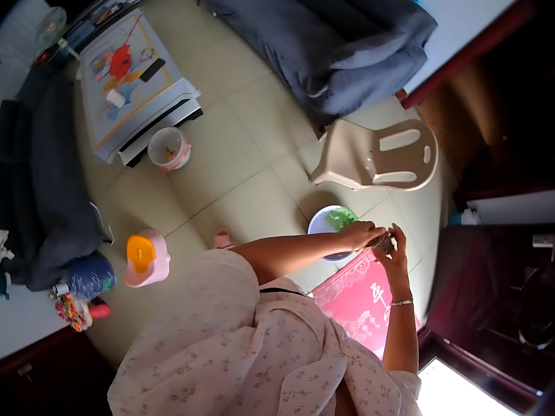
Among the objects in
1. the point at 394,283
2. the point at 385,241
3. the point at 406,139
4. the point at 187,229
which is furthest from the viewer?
the point at 187,229

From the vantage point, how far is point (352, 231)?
0.434 metres

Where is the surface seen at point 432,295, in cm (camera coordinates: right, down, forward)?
(135.6, 77.1, 138.8)

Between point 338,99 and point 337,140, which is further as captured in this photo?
point 337,140

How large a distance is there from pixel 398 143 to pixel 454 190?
1121 mm

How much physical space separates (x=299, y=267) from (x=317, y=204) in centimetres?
97.1

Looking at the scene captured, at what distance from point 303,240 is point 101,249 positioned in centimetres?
162.9

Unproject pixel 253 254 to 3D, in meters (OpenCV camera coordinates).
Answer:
(-0.037, 0.072, 0.323)

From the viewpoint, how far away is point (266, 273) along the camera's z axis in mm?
340

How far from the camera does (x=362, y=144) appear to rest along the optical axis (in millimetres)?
1053

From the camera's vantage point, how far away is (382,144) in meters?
1.007

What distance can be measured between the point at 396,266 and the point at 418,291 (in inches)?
57.99

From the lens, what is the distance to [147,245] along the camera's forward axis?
3.632ft

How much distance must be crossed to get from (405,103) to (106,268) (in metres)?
2.665

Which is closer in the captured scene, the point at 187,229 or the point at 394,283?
the point at 394,283

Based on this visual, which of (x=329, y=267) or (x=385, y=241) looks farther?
(x=329, y=267)

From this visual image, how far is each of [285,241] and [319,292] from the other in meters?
1.130

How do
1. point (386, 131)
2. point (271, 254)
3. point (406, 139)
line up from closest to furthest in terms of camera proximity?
point (271, 254)
point (406, 139)
point (386, 131)

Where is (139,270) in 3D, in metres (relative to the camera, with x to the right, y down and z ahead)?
(-0.857, 0.396, 1.092)

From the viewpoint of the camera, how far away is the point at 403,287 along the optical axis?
39.1 centimetres

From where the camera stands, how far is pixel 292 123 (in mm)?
1278

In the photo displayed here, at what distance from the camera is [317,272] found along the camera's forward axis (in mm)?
1332

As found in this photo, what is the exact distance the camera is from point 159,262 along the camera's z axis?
1.125m
